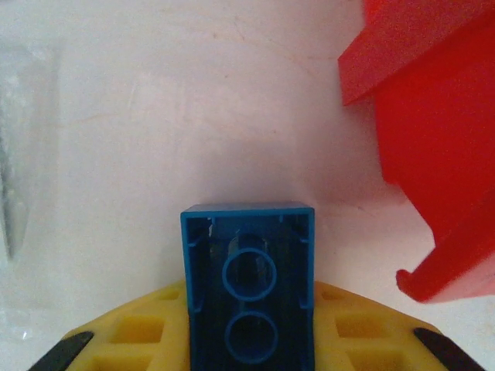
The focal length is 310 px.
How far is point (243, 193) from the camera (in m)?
0.10
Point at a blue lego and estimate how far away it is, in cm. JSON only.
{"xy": [272, 318], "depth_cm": 7.6}
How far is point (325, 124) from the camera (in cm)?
9.5
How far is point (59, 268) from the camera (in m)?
0.10
